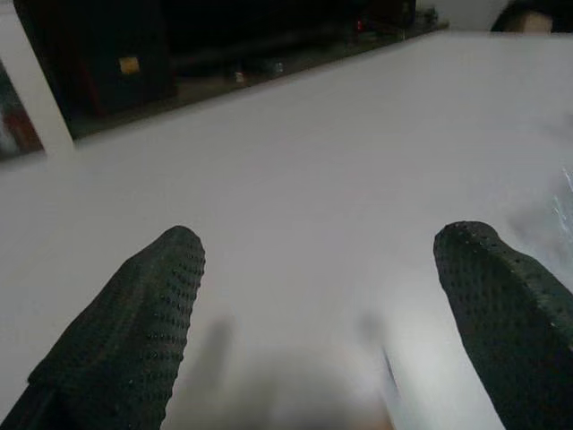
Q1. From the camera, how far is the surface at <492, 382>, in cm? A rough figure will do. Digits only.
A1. 8

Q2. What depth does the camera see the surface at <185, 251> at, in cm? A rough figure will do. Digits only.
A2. 9

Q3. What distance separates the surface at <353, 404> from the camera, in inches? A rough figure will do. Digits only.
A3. 6

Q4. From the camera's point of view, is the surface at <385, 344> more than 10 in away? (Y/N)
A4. N.

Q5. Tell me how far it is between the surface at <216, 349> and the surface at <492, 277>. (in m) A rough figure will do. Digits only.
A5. 0.15

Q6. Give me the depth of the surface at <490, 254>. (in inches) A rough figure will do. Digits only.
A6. 3

